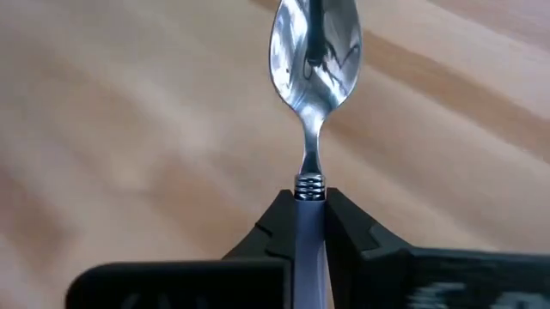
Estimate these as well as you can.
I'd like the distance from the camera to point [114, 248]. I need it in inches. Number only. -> 6.4
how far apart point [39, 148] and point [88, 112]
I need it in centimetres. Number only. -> 4.4
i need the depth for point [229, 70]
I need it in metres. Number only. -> 0.163
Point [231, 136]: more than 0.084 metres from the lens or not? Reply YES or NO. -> YES
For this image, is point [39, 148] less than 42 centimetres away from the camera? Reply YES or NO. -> YES
